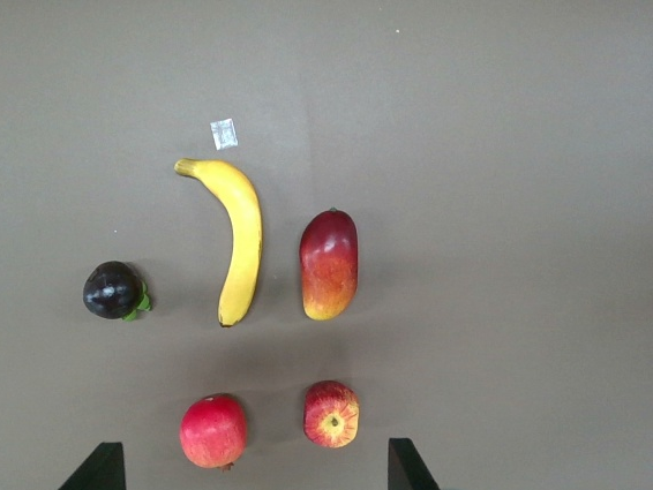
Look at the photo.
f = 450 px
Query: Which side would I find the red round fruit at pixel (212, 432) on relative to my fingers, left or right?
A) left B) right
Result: A) left
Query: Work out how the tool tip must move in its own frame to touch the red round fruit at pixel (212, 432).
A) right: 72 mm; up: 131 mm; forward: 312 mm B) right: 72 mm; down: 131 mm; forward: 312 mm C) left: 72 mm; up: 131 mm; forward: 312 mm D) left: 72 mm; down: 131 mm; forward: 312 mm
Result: D) left: 72 mm; down: 131 mm; forward: 312 mm
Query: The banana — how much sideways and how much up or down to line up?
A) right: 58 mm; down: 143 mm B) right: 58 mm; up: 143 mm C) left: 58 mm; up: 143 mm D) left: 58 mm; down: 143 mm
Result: C) left: 58 mm; up: 143 mm
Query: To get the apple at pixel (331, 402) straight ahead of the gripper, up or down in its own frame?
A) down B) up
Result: A) down
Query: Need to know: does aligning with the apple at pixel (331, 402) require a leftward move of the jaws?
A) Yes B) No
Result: B) No
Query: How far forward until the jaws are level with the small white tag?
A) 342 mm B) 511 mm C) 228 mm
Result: A) 342 mm
